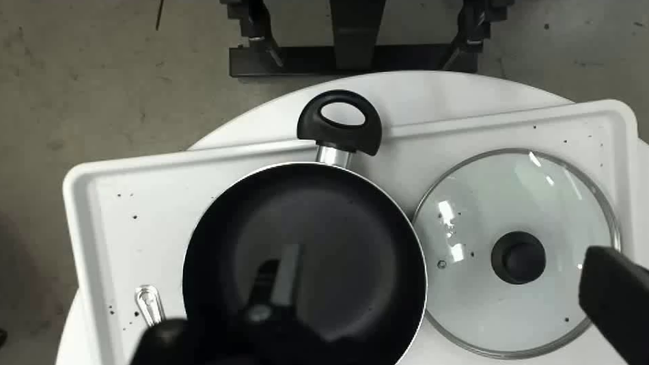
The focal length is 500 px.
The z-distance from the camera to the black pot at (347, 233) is 60.6 centimetres.
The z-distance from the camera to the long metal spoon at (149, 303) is 62.6 centimetres.
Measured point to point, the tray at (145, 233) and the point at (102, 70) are 86.8 centimetres apart.
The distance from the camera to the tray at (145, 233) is 62.1 centimetres.
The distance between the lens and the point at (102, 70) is 133.5 centimetres.
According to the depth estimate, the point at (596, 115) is 55.0 centimetres from the camera.
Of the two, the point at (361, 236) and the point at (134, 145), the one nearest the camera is the point at (361, 236).
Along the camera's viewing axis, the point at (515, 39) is 125.8 centimetres out.
